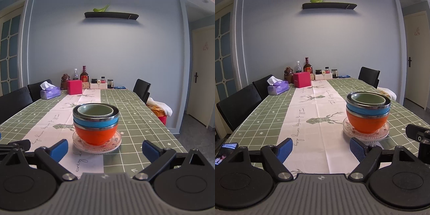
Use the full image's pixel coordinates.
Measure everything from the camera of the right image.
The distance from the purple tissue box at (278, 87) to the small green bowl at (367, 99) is 706 millimeters.
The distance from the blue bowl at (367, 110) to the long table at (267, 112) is 488 millimeters.
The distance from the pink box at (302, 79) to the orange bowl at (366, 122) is 816 millimeters.
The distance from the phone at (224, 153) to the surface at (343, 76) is 1341 millimeters.
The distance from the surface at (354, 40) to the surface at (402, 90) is 1003 millimeters.
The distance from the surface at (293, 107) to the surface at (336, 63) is 952 millimeters.
